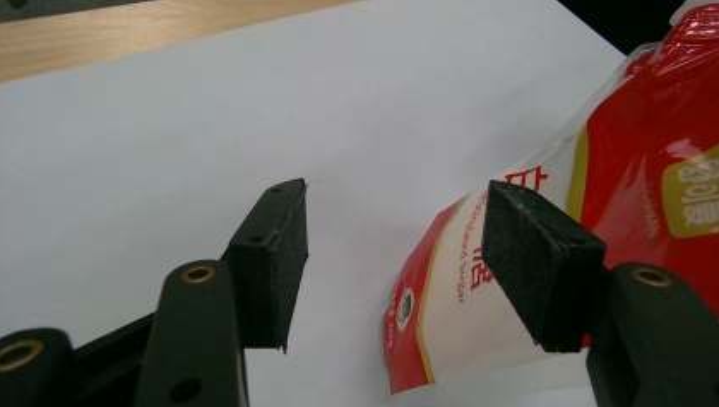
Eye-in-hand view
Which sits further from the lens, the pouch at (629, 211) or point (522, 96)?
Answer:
point (522, 96)
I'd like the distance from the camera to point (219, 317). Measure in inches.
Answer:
about 2.4 inches
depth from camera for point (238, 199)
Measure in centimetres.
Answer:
about 24.1 centimetres
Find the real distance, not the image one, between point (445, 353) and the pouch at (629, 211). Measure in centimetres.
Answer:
about 8.4 centimetres
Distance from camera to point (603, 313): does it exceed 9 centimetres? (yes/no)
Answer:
no
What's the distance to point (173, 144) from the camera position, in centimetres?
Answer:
about 24.8 centimetres
